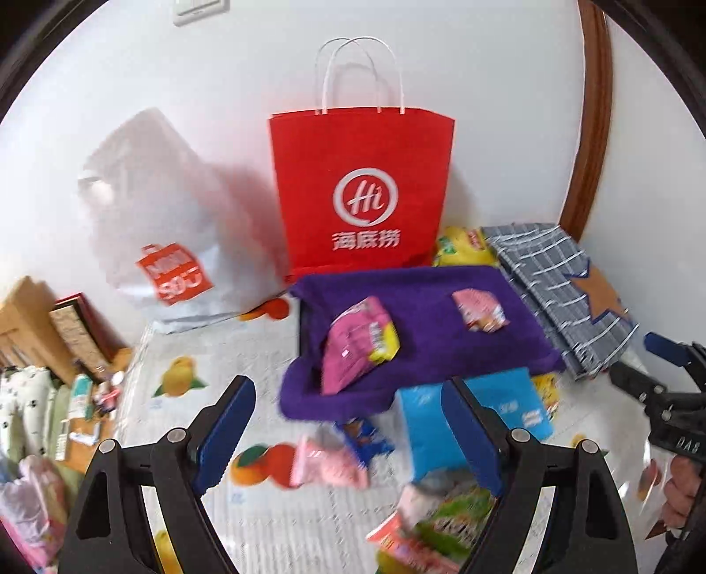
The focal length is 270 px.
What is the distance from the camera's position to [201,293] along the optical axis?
336 mm

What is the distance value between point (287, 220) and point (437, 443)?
314 mm

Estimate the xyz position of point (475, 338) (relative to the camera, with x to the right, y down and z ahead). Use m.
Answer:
(0.178, 0.045, 0.350)

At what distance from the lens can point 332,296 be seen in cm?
41.3

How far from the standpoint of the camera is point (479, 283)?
1.374 feet

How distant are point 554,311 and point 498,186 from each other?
0.965 ft

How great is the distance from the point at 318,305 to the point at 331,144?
218mm

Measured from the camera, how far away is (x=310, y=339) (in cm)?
33.5

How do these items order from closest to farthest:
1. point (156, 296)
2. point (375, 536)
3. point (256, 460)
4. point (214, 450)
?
point (214, 450)
point (375, 536)
point (256, 460)
point (156, 296)

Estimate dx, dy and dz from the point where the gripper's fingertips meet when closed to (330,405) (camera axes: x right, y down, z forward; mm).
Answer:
(-18, 66, 131)

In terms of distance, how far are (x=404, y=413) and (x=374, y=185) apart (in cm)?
27.0

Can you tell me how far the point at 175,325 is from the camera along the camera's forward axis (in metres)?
0.366

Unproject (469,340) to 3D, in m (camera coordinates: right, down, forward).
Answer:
(0.169, 0.047, 0.349)

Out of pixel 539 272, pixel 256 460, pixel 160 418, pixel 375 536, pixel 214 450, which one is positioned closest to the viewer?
pixel 214 450

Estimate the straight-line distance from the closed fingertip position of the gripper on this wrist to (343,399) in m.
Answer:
0.143

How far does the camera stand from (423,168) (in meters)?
0.308

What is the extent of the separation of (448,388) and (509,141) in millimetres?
540

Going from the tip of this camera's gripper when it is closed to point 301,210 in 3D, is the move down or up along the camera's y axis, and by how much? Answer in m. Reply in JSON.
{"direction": "up", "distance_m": 0.160}

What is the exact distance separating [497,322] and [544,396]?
0.122 meters

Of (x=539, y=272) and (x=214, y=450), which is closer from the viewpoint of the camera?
(x=214, y=450)

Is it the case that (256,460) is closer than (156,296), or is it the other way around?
(256,460)

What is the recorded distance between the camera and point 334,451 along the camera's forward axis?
23.2cm

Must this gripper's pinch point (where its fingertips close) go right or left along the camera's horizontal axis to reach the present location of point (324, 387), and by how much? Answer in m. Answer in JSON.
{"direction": "left", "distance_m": 0.026}

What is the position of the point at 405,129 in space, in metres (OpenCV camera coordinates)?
(0.069, -0.212, 0.269)

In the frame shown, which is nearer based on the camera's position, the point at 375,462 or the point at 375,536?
the point at 375,536

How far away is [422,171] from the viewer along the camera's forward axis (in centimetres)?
31.2

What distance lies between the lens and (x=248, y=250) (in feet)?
1.152
